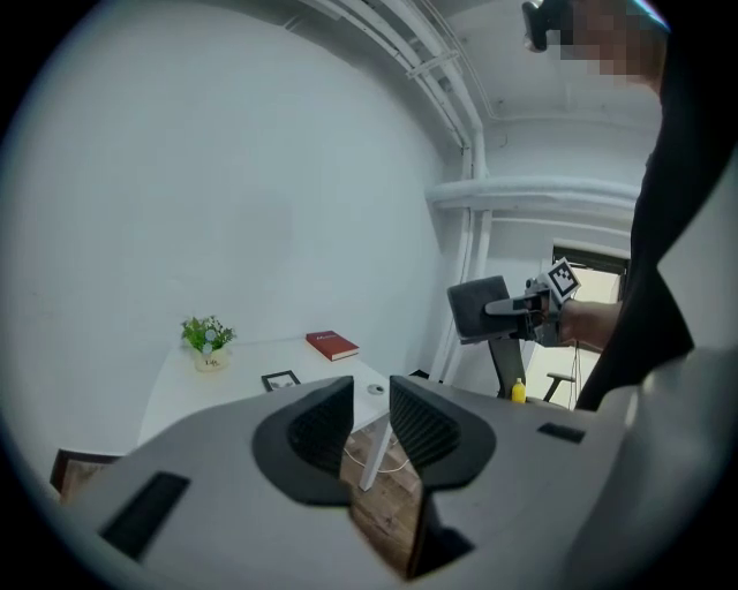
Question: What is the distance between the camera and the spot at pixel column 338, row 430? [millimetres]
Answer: 88 millimetres

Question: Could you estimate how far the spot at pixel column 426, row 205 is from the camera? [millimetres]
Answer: 1537 millimetres

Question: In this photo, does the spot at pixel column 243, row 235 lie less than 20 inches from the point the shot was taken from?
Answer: no

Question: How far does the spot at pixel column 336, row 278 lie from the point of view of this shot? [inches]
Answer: 39.8 inches

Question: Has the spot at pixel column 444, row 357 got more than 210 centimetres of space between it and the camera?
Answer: no

